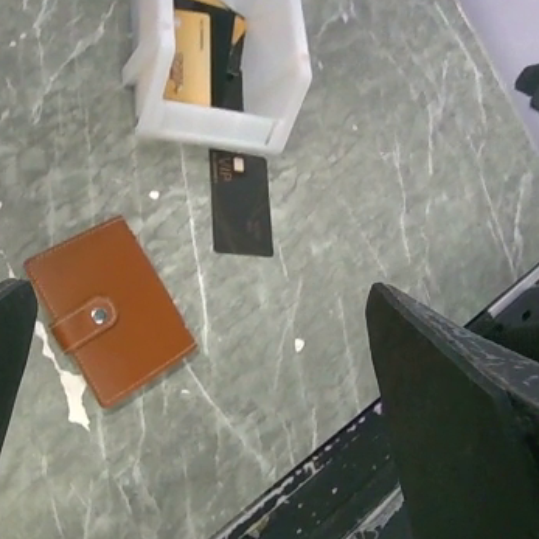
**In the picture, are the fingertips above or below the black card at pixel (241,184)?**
below

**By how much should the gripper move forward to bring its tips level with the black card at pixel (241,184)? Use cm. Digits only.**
25.5

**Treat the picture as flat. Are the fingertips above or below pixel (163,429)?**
above

